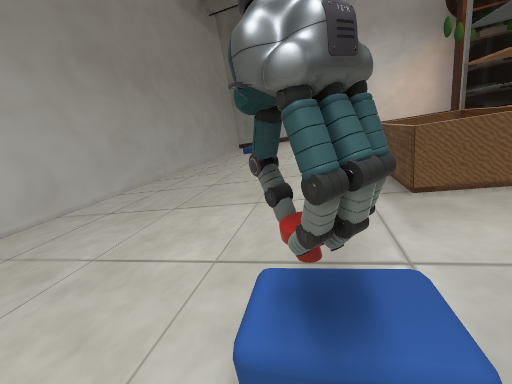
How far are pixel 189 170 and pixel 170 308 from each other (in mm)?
3020

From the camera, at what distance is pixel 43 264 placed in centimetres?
100.4

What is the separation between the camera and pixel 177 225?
1.190 meters

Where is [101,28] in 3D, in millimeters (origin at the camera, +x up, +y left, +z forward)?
(1811, 1712, 2414)

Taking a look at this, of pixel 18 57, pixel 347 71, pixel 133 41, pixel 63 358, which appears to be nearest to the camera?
pixel 347 71

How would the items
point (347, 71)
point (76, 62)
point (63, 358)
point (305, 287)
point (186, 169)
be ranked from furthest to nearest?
point (186, 169) → point (76, 62) → point (63, 358) → point (305, 287) → point (347, 71)

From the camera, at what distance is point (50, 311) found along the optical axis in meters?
0.668

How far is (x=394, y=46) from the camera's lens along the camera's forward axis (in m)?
4.668

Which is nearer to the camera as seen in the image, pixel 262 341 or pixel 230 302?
pixel 262 341

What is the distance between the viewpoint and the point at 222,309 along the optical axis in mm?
557

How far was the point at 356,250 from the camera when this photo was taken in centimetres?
69.9

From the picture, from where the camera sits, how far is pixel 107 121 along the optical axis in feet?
7.832

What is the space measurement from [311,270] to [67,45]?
9.615 ft

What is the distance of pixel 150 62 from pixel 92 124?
1455mm

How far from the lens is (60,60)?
199.4 centimetres

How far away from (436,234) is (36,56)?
295.4cm

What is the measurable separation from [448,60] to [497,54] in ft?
7.045

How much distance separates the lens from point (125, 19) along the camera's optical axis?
274.1 cm

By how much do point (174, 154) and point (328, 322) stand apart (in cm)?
348.6

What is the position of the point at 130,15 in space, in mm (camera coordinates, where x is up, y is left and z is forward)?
(2287, 1626, 2824)

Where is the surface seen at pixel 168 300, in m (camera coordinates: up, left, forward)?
(-0.311, 0.251, 0.624)

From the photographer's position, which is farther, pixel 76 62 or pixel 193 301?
pixel 76 62

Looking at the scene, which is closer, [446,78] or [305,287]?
[305,287]
